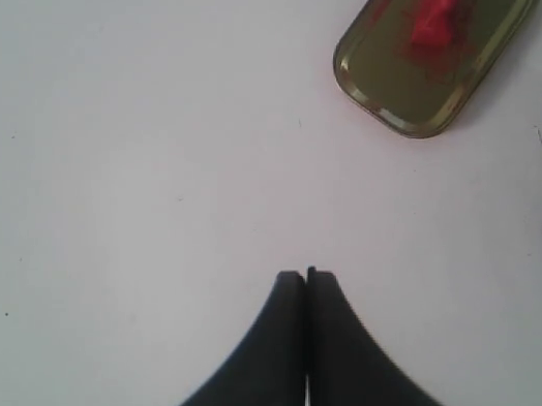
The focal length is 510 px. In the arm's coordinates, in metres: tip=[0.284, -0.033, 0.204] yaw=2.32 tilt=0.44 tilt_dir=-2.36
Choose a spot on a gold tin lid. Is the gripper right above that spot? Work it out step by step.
Gold tin lid: pixel (414, 87)
Where the gripper would land: (306, 250)
Gap right in the image ≈ 0.067 m
Gap up in the image ≈ 0.100 m
Image right, in the arm's axes = (cos(yaw), sin(yaw)) = (cos(2.32), sin(2.32)) = (-0.681, 0.732)
Image up, in the arm's axes = (-sin(yaw), cos(yaw)) = (-0.732, -0.681)
Move = gap right × image right + gap up × image up = 0.067 × (-0.681, 0.732) + 0.100 × (-0.732, -0.681) = (-0.119, -0.019) m
New position = tip + move = (0.284, -0.033) + (-0.119, -0.019) = (0.165, -0.052) m
Distance to move = √((-0.119)² + (-0.019)²) = 0.121 m
Lined up (within 0.02 m)? 0.121 ≥ 0.02, so no
